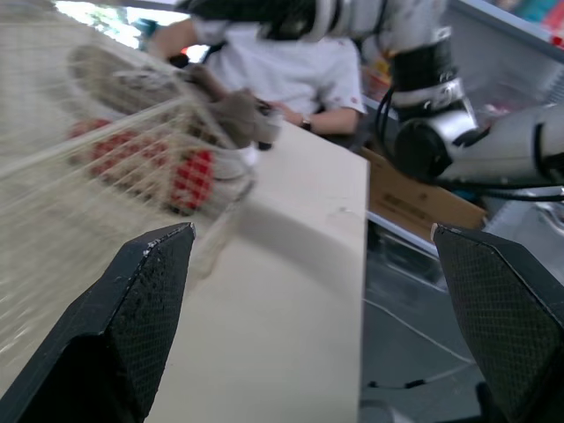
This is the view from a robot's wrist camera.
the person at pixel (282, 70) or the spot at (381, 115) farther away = the person at pixel (282, 70)
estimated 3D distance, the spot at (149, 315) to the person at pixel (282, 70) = 1.028 metres
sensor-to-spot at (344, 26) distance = 0.320 metres
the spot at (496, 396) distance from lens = 0.073 metres
